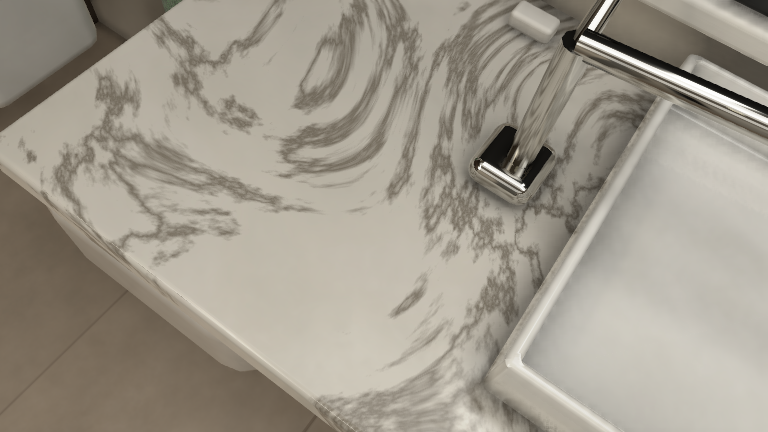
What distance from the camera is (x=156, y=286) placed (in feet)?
2.190

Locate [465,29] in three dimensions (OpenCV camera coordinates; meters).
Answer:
(0.123, -0.281, 0.886)

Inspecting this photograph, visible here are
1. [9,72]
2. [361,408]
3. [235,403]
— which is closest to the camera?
[361,408]

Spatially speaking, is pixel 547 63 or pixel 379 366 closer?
pixel 379 366

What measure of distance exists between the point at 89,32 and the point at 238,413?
0.954 m

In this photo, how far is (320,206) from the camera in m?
0.715

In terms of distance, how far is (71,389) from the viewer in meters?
1.432

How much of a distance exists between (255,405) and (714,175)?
1.138 m

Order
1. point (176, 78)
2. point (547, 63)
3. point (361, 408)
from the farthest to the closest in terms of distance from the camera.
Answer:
point (547, 63) → point (176, 78) → point (361, 408)

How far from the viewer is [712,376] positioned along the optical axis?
65.4 cm

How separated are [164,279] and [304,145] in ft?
0.780

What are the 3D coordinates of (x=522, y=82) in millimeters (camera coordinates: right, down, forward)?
(199, -192, 845)

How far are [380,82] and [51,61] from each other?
2.828 feet

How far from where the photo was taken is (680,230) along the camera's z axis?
2.440 feet

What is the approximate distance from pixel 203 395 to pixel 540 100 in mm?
1177

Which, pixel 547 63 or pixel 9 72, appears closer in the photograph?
pixel 547 63

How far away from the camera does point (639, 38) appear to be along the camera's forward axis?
2.890 ft

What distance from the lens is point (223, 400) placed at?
4.771ft

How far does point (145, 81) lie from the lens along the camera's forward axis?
781 mm

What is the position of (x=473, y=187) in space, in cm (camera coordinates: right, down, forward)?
(11.4, -3.6, 75.0)

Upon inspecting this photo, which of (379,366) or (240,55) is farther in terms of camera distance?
(240,55)

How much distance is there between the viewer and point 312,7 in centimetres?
87.7

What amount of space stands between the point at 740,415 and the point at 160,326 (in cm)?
131.6
